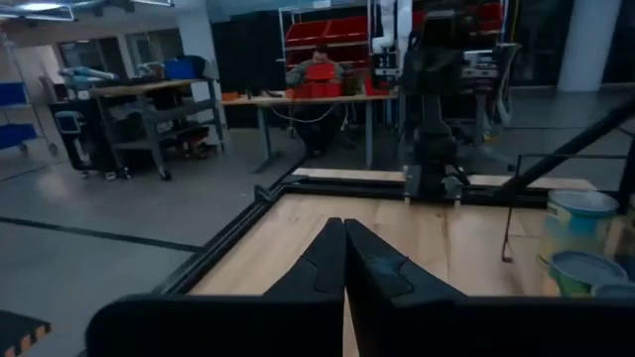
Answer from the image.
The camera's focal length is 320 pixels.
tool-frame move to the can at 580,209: 29.9 centimeters right, 10.4 centimeters down, 24.8 centimeters forward
